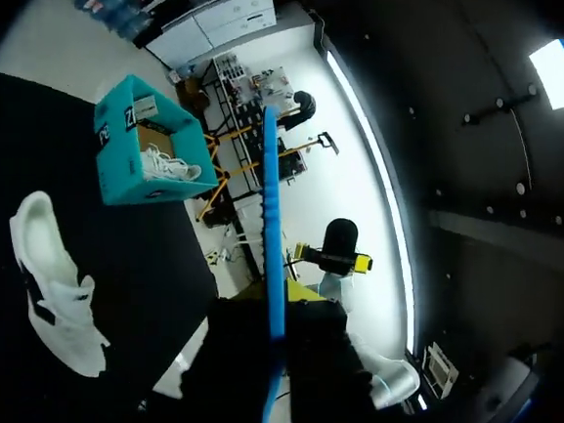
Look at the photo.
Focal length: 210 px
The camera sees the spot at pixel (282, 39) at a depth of 2.62 m.
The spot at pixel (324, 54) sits 2.93 m from the camera.
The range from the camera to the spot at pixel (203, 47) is 2.21 m.
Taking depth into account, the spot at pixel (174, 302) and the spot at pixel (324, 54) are 4.14 m apart.
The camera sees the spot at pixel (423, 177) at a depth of 2.75 m.
